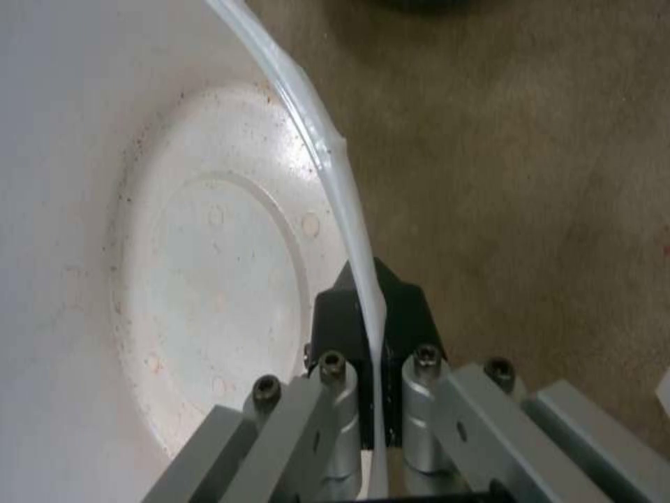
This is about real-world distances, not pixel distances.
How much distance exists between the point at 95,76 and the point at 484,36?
0.642 metres

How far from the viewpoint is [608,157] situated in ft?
1.895

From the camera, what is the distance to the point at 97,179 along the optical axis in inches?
8.17

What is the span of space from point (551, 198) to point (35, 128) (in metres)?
0.713

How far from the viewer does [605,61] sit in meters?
0.555

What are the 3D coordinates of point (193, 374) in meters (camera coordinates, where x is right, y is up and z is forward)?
(-0.092, -0.059, 0.222)

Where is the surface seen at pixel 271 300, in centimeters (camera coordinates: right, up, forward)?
(-3.7, -2.1, 20.0)

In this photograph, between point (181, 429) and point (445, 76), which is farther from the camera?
point (445, 76)

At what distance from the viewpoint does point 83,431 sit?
0.690 feet

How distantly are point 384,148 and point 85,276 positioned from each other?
0.613 meters

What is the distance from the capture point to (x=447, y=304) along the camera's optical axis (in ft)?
2.423

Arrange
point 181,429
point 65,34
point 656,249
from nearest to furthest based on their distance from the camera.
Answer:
point 65,34
point 181,429
point 656,249

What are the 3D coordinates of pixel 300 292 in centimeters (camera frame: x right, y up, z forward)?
(-1.9, -1.7, 19.5)

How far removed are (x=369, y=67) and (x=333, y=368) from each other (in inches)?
27.87

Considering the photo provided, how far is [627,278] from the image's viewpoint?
0.596 m

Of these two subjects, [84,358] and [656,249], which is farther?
[656,249]

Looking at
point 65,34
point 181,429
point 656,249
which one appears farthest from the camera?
point 656,249

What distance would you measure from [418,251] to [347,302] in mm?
649

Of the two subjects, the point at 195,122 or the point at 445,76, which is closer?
the point at 195,122

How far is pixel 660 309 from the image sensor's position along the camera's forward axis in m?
0.582

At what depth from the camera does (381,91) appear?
71.8 centimetres

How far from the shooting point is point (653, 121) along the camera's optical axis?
550 millimetres

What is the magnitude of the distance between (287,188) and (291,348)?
0.069 meters
